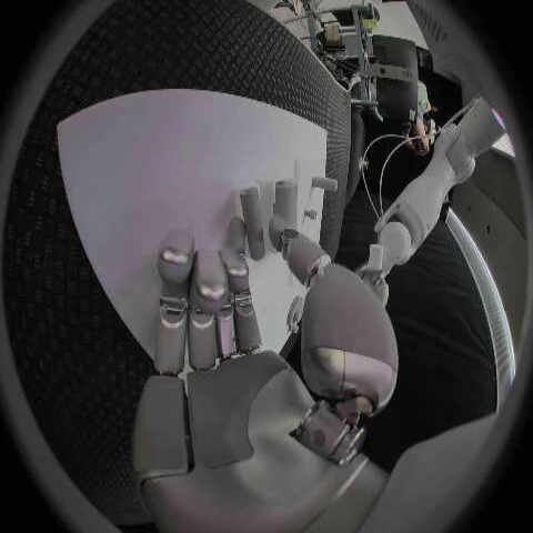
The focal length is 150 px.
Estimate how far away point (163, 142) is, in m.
0.067
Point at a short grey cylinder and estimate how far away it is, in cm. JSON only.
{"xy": [285, 202], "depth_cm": 13.8}
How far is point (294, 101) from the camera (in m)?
0.154
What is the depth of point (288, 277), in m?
0.257
